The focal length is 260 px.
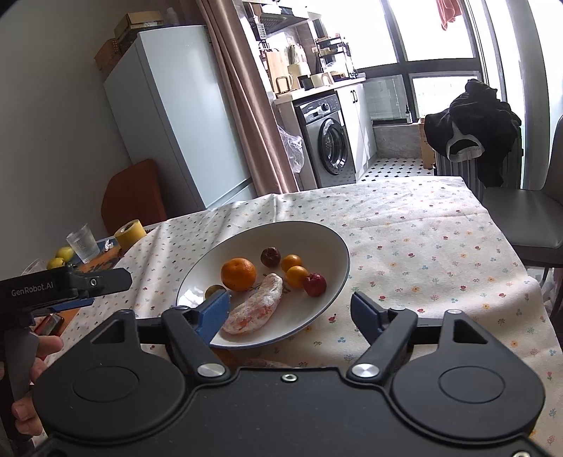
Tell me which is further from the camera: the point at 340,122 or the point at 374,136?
the point at 374,136

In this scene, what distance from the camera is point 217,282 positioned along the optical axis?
0.340m

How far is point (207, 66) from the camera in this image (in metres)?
1.027

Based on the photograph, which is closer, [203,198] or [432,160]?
[203,198]

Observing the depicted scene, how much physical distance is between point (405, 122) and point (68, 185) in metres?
2.909

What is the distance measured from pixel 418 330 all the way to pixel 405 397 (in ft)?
0.139

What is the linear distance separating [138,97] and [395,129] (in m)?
2.373

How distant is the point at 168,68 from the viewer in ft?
2.849

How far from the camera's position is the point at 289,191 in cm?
147.1

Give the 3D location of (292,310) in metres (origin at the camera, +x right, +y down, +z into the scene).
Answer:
(0.005, 0.085, 0.273)

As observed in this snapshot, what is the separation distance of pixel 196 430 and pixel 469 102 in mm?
1260

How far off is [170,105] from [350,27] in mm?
2360

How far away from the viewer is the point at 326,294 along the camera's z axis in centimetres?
26.7

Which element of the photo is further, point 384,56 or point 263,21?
point 384,56

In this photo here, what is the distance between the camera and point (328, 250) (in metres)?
0.311

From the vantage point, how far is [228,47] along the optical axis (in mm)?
1045

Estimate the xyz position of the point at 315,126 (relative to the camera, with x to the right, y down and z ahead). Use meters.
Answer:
(0.187, -0.727, 1.711)

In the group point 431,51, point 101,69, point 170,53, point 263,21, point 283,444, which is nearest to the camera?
point 283,444

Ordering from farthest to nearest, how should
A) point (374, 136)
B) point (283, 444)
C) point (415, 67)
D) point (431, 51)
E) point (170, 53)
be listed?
point (374, 136)
point (415, 67)
point (431, 51)
point (170, 53)
point (283, 444)

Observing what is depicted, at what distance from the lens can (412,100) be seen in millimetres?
2246

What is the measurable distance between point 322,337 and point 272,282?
0.290ft

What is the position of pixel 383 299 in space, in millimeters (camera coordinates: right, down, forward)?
(99, 71, 256)

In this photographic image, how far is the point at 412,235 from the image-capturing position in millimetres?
324
